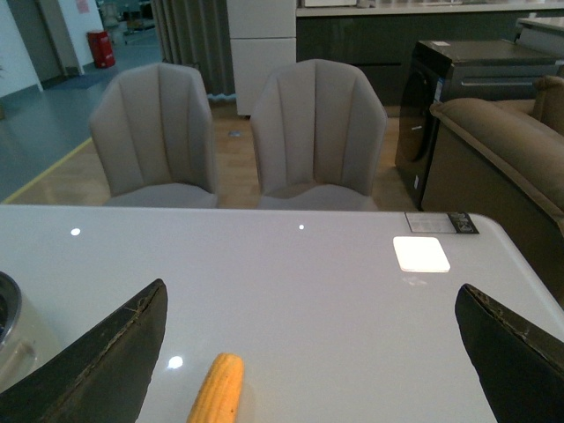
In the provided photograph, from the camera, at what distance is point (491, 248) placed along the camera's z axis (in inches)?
26.42

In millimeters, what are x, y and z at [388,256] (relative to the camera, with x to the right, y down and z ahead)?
(198, 75, 657)

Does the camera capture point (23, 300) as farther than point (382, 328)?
No

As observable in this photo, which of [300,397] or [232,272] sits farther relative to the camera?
[232,272]

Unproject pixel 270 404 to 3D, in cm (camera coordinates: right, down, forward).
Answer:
(-1.3, 22.4, 41.3)

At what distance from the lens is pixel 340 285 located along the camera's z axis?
23.46 inches

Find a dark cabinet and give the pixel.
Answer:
[459, 96]

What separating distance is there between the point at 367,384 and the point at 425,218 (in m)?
0.42

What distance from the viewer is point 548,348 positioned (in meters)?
0.07

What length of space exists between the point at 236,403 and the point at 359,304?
256 millimetres

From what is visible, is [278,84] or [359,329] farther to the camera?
[278,84]

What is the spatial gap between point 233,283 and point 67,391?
0.55 meters

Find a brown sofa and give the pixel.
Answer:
(503, 150)

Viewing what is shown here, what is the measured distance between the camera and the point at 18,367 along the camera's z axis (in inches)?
13.79

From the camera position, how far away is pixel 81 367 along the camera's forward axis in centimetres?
6.7

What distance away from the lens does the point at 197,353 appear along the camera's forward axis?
0.47 meters

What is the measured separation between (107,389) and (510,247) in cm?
77.1

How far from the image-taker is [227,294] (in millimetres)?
581

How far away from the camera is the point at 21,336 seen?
36.1cm
